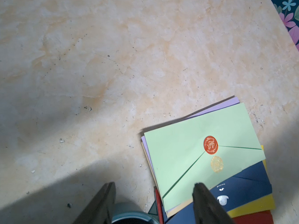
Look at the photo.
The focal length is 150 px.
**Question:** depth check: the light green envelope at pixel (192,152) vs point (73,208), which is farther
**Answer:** The light green envelope at pixel (192,152).

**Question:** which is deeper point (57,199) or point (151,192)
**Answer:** Point (151,192).

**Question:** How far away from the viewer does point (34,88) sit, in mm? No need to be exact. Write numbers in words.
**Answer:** Two hundred eighteen millimetres.

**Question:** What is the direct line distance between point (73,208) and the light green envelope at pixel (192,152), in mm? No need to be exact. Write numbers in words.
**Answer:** One hundred eighty-eight millimetres.

